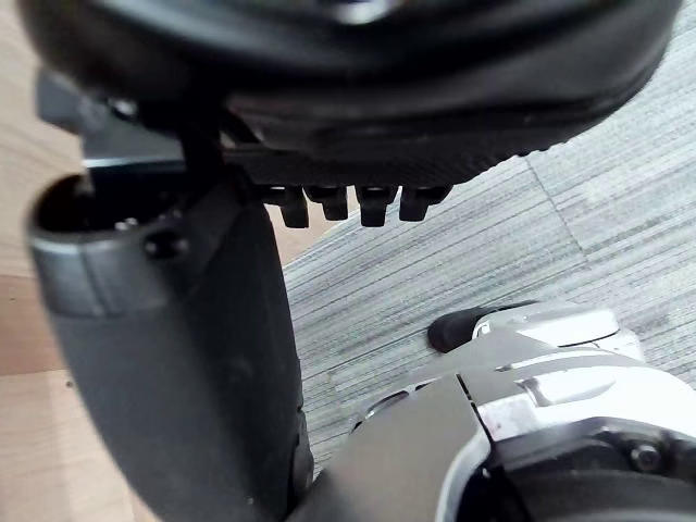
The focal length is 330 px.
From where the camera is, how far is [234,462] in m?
0.061

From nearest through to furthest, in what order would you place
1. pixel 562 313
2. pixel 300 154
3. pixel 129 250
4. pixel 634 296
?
pixel 129 250 < pixel 300 154 < pixel 562 313 < pixel 634 296

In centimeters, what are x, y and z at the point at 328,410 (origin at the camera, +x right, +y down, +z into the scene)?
(-4.7, 28.0, 61.8)

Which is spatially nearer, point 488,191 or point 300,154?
point 300,154

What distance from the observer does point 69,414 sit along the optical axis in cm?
60.7

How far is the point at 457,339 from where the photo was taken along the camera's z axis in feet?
1.782

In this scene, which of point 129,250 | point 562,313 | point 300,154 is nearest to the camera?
point 129,250

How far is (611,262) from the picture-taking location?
510 mm

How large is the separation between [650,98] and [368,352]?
0.631 metres

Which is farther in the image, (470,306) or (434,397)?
(470,306)

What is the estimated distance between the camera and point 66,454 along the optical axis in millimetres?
580

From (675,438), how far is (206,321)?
8.8cm

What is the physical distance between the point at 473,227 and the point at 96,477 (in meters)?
0.832

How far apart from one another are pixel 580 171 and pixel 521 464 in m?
0.616

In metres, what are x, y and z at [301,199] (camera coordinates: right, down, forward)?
(-0.019, -0.022, 0.117)

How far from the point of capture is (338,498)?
0.226ft

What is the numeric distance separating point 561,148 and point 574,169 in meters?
0.042

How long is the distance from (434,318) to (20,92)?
21.94 inches

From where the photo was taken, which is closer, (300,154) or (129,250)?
(129,250)

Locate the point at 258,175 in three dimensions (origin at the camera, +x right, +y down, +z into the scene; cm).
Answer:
(-2.1, -1.9, 7.3)

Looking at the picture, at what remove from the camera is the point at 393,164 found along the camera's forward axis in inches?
2.75

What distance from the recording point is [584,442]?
0.063 metres

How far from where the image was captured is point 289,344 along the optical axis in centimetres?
7.8
